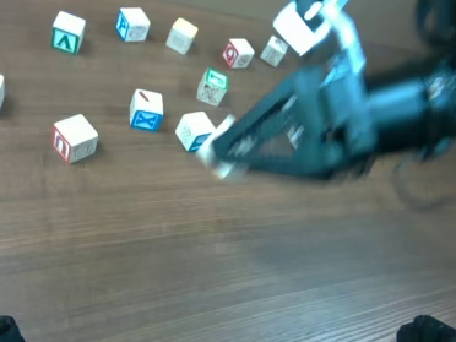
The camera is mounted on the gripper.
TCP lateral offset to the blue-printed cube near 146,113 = 75 millimeters to the left.
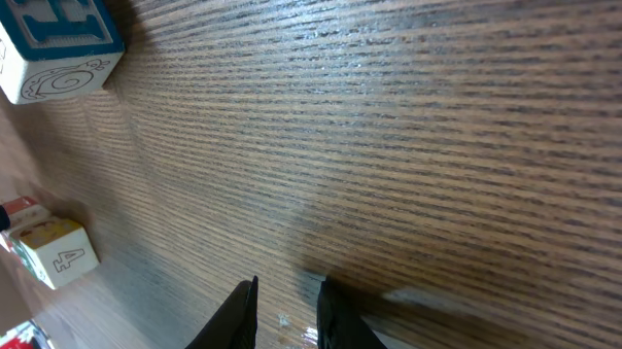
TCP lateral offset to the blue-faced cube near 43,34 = 69 millimeters to the left.
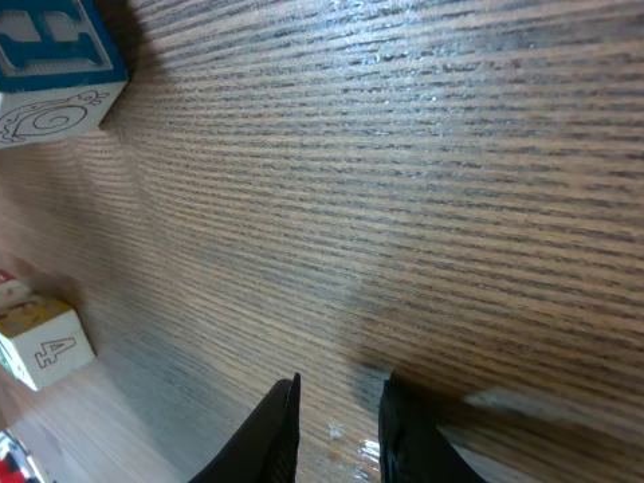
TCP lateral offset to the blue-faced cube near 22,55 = 69 millimeters to the left.
